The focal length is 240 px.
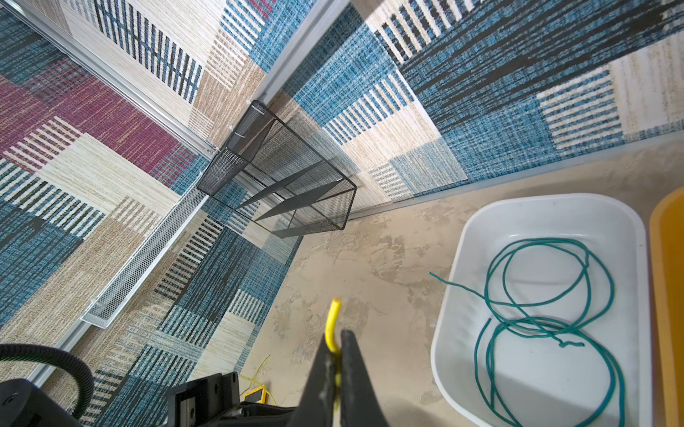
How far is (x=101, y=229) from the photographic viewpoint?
2.035 ft

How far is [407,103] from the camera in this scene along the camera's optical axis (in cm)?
42.9

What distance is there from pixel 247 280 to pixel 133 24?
2.235 feet

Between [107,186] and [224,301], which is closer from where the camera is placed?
[107,186]

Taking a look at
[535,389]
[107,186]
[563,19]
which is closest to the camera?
[535,389]

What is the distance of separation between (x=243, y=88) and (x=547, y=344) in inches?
25.65

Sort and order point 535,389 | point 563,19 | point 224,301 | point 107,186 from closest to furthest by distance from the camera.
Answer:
1. point 535,389
2. point 563,19
3. point 107,186
4. point 224,301

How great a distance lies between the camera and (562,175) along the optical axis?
354 millimetres

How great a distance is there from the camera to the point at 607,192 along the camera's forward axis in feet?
0.999

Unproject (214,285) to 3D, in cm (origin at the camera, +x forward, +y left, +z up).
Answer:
(76.0, 39.2, -22.2)

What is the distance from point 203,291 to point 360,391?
0.817 meters

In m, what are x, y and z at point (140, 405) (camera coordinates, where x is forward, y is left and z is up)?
(0.615, 0.508, -0.467)

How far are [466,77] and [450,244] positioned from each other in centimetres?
25.3

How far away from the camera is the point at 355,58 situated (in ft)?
1.316

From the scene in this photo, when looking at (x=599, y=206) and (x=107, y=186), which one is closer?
(x=599, y=206)

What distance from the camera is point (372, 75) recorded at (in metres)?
0.414

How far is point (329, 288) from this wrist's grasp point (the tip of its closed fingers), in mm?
534

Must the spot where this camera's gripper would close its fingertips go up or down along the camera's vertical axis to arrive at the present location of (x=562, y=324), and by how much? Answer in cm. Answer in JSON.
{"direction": "down", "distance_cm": 6.5}

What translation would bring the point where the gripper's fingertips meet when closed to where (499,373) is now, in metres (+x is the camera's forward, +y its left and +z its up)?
(0.187, -0.190, -0.128)

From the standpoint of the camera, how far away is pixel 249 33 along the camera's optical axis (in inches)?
16.81

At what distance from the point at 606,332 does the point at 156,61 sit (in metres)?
0.881

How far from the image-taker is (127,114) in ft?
2.265

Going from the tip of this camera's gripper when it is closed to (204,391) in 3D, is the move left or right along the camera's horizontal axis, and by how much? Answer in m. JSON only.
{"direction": "left", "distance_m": 0.108}

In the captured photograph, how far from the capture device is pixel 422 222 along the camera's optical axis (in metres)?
0.508

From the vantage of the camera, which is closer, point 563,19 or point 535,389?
point 535,389

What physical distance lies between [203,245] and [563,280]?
83.9 cm

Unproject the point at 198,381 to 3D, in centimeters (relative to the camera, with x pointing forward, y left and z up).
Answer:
(19.3, 11.2, -12.9)
